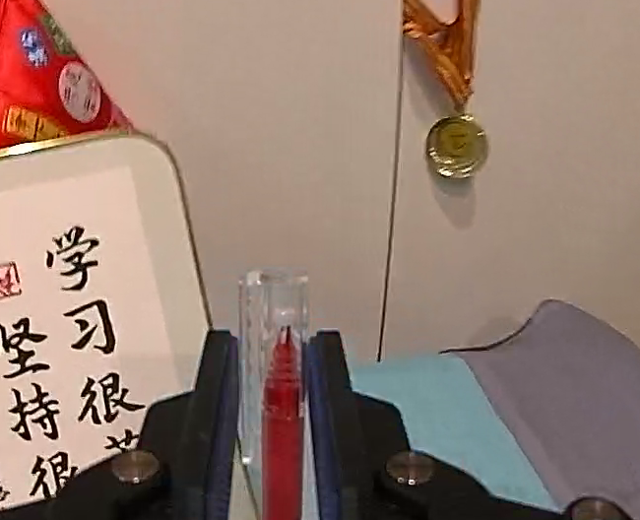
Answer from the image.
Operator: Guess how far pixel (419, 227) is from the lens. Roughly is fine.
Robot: 25 inches
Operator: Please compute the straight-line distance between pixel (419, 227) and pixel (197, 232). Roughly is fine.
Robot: 9 inches
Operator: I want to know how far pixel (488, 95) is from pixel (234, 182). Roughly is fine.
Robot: 10 inches
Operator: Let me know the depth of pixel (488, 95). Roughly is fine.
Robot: 22 inches
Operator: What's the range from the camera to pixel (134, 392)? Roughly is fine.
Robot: 11 inches
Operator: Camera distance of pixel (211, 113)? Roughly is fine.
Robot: 21 inches
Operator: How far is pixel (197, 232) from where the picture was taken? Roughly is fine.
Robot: 23 inches
